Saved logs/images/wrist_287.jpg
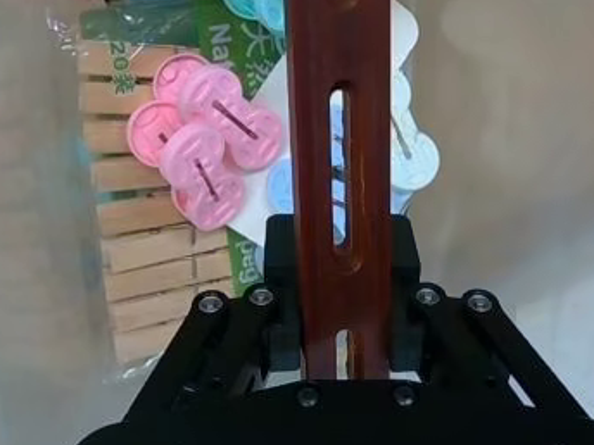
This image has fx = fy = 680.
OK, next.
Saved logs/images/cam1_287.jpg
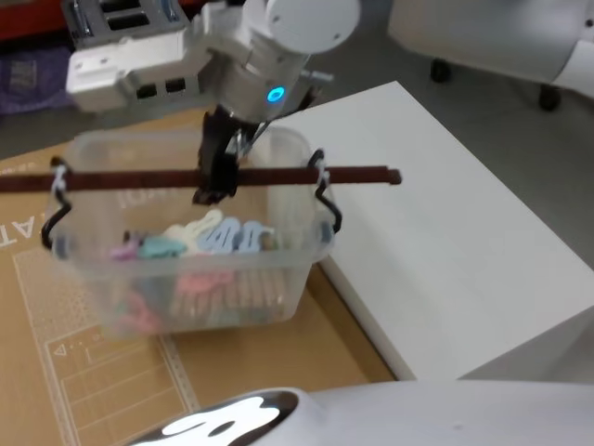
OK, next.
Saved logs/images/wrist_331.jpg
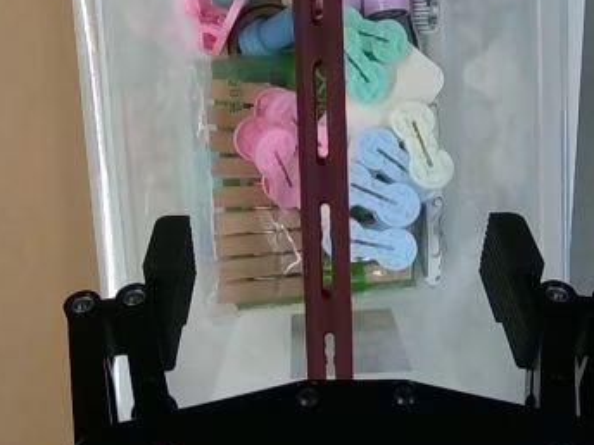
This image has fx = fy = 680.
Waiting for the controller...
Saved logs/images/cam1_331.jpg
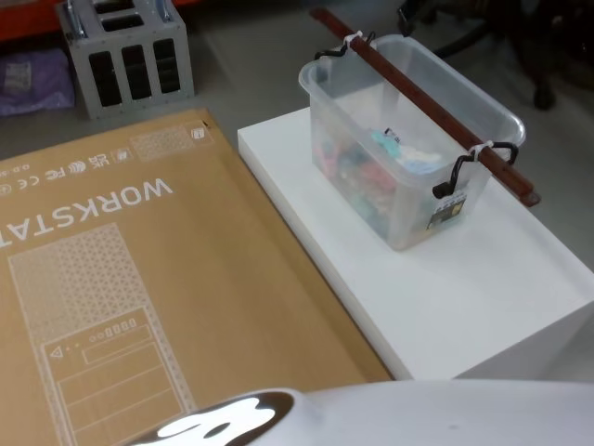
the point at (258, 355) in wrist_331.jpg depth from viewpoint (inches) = 15.2
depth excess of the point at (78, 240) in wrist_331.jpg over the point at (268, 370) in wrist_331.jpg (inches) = 4.4
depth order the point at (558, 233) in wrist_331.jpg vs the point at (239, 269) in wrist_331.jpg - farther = point at (239, 269) in wrist_331.jpg
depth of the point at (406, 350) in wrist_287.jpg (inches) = 6.2
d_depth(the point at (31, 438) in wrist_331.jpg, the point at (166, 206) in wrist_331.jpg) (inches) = 4.4
